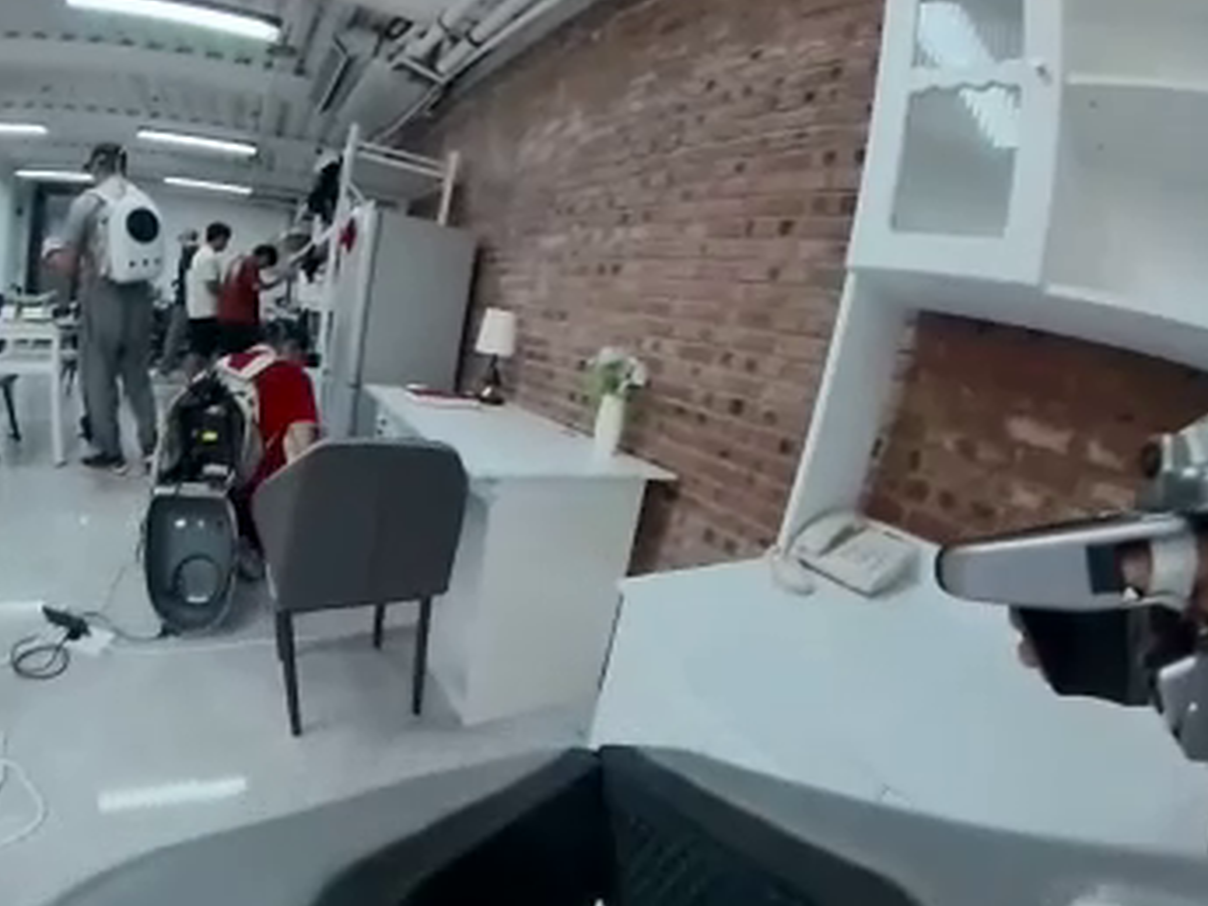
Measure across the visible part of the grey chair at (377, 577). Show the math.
Real size ≈ 37.7 cm
Opposite edges: (271, 593), (451, 566)
Size in pixels = √((451 − 271)² + (593 − 566)²) = 182 px
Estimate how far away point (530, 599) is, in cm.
132.7
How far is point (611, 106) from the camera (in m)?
1.686
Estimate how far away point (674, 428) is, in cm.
150.5
